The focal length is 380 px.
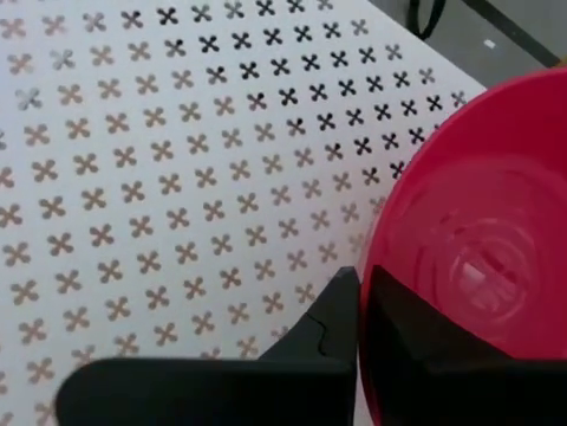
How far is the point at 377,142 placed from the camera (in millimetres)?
269

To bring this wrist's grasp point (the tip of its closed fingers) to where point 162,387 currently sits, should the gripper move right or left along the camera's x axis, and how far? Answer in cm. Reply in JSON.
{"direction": "left", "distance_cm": 3.2}

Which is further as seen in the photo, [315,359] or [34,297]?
[34,297]

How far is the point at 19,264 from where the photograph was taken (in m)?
0.23

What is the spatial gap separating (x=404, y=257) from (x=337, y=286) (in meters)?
0.06

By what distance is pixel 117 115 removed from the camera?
244 millimetres

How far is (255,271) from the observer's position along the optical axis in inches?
9.53

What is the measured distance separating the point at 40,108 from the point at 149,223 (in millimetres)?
93

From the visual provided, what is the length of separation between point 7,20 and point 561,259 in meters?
0.32

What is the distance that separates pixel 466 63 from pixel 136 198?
1.38 meters

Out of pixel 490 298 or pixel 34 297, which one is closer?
pixel 490 298

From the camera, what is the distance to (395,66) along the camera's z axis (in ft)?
0.92

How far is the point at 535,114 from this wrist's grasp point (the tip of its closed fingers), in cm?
8.0

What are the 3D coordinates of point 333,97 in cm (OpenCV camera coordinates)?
(3.6, -8.1, 26.8)

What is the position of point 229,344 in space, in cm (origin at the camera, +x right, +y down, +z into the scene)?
(-3.2, 7.9, 23.2)

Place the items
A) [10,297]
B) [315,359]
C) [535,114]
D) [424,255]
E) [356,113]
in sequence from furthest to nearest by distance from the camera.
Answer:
1. [356,113]
2. [10,297]
3. [424,255]
4. [535,114]
5. [315,359]

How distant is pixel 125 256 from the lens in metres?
0.23

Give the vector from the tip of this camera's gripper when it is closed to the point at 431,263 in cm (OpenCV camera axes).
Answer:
(3.4, -0.1, 2.9)

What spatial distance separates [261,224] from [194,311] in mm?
66

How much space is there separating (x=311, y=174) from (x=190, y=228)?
0.279ft

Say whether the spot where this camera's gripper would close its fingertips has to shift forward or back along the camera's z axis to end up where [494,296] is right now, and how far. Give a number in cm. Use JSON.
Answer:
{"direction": "forward", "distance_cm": 3.3}

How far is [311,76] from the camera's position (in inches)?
10.51

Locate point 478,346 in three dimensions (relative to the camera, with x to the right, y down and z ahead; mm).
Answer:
(32, 22, 59)

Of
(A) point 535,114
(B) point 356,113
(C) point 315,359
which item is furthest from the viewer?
(B) point 356,113

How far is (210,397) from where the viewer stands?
0.04 m

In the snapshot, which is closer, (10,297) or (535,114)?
(535,114)

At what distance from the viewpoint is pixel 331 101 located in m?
0.27
